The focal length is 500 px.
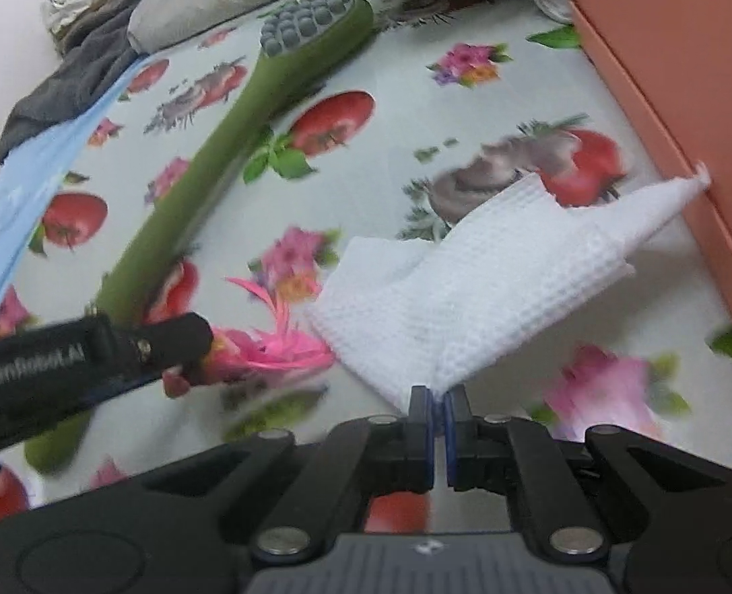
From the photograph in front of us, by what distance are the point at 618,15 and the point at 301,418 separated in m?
0.24

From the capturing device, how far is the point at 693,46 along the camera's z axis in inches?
5.04

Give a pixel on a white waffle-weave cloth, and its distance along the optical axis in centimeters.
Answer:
(478,279), 16.4 centimeters

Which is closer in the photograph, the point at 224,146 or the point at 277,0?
the point at 224,146

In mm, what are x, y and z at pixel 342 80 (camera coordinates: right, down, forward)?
(-22, -169, 366)

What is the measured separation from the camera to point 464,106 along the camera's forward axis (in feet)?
0.96

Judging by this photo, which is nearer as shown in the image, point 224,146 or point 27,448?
point 27,448

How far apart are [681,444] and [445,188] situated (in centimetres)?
17.4

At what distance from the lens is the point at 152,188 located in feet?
1.28

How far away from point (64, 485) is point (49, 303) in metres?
0.15

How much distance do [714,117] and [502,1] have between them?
11.53 inches

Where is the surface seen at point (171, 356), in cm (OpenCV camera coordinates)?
(-7.4, 2.2, 17.7)

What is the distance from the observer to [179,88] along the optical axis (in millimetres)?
489

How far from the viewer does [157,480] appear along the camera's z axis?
0.07m

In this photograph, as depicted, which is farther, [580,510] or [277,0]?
[277,0]

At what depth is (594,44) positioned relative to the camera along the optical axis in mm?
250

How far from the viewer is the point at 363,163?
0.976 ft

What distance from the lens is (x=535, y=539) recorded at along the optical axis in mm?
56
